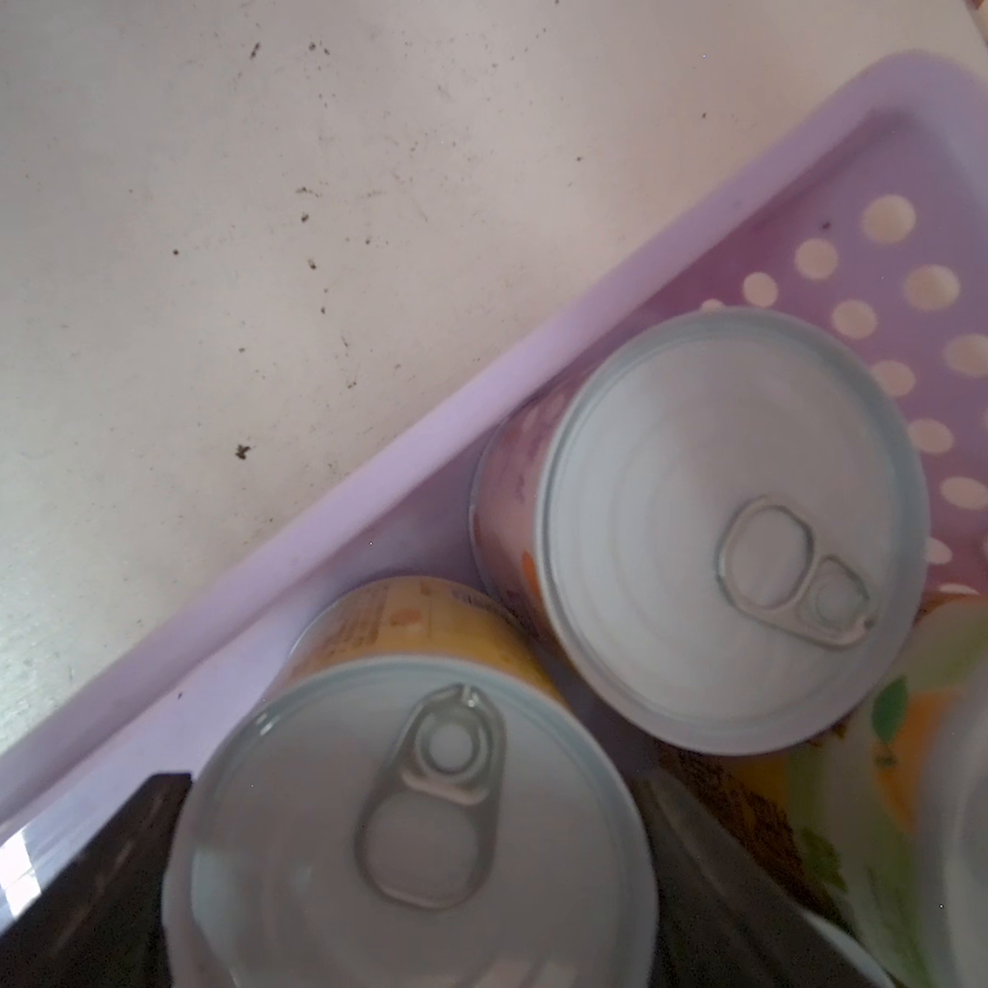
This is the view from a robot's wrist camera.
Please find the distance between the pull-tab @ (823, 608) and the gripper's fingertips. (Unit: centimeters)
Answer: 7.6 centimeters
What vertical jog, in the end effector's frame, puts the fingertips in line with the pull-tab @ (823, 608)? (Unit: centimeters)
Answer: up: 2.8 centimeters
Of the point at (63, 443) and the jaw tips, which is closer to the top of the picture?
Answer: the point at (63, 443)
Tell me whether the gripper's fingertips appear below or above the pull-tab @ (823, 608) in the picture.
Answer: below
